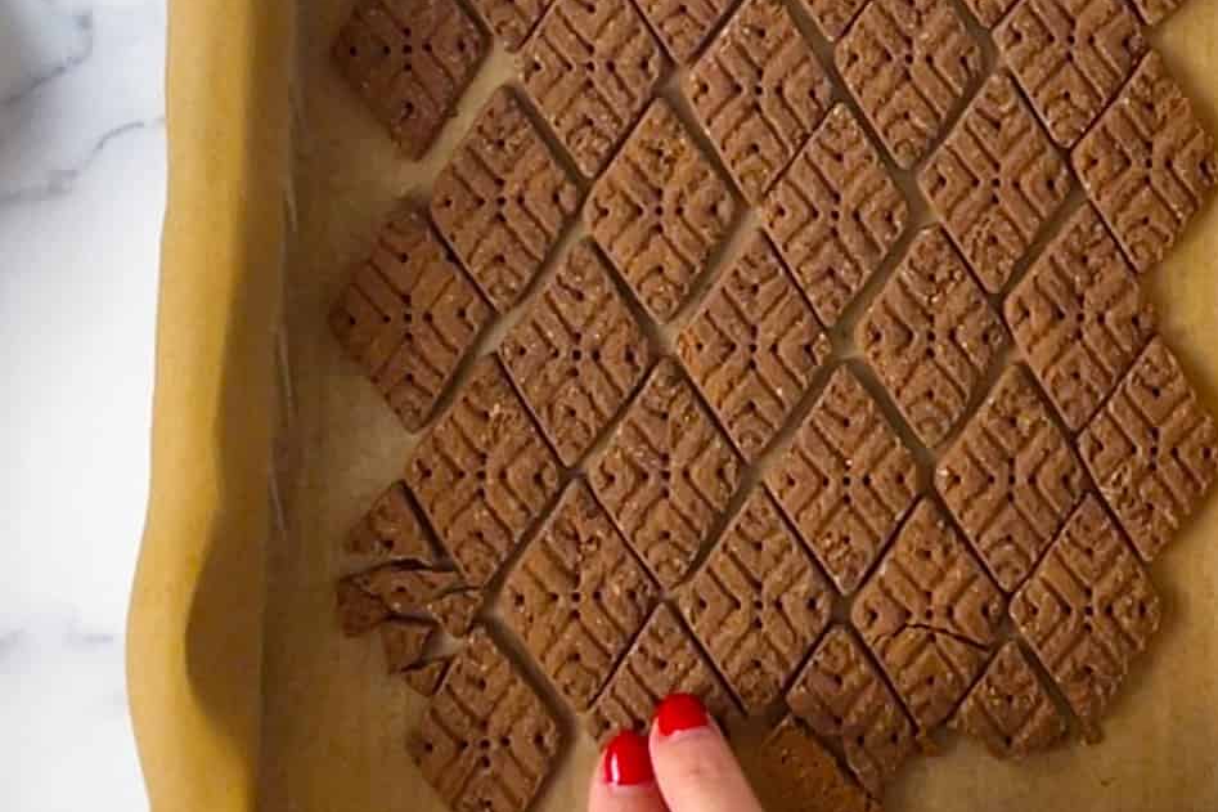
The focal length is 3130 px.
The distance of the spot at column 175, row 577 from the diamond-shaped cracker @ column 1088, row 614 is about 198mm.
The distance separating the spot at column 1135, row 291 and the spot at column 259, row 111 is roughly 197mm.
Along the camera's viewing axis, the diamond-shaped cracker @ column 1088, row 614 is 687mm out.
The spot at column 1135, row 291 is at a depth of 692mm.
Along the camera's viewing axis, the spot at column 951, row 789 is 687mm out.
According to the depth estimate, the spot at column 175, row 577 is 653mm from the camera.
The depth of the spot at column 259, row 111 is 681mm.
